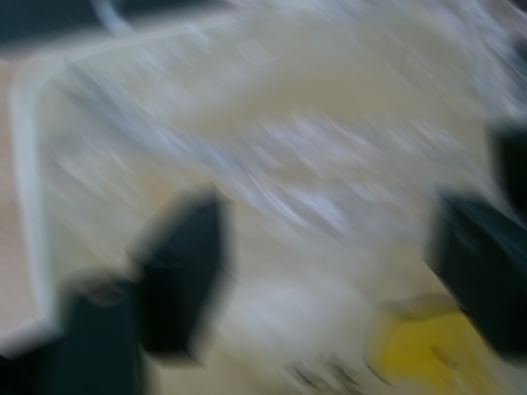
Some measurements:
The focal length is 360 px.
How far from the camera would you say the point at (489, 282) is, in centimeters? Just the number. 6.9
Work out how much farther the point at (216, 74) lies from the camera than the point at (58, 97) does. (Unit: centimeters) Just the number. 4.1
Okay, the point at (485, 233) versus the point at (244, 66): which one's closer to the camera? point at (485, 233)
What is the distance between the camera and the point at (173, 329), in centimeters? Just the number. 7.1
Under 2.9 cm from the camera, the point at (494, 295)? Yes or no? No
